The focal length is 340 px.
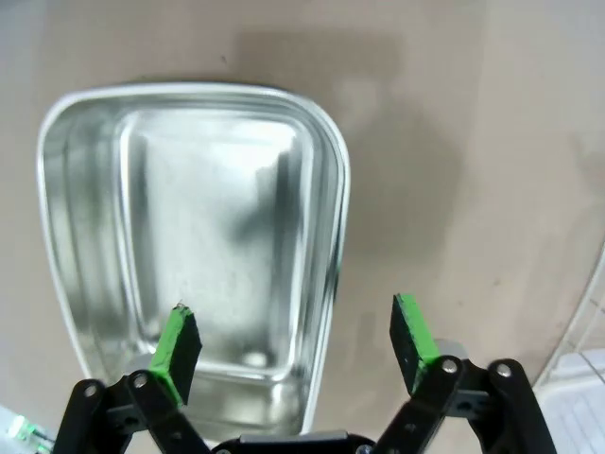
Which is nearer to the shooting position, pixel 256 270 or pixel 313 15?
pixel 313 15

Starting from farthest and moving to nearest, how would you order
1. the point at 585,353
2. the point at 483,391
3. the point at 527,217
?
the point at 585,353, the point at 527,217, the point at 483,391

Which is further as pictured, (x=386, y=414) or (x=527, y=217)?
(x=386, y=414)

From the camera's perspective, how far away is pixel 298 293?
0.630ft

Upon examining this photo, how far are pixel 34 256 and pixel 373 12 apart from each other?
10.27 inches

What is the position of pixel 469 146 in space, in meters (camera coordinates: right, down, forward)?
(0.085, -0.045, 0.158)

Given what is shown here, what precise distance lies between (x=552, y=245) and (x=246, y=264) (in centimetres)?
18.8

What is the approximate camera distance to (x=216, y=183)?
170 millimetres

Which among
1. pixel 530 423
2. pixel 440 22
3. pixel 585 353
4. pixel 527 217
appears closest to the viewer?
pixel 530 423

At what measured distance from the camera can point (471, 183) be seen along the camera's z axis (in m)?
0.17

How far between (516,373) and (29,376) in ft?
1.28

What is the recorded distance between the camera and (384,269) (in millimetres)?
185

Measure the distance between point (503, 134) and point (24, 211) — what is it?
29.9 centimetres

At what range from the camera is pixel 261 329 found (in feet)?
0.67

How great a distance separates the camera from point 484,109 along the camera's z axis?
0.15 m

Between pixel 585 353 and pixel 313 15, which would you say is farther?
pixel 585 353

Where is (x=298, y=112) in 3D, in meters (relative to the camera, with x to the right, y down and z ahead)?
(-0.002, -0.057, 0.154)

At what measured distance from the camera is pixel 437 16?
135mm

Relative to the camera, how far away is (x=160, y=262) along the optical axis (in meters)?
0.19

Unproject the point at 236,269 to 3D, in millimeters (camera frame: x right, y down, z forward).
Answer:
(-36, 20, 188)

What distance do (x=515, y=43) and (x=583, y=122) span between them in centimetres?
6.5

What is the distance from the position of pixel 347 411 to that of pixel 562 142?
231 mm

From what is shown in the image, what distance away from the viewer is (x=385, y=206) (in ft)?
0.56
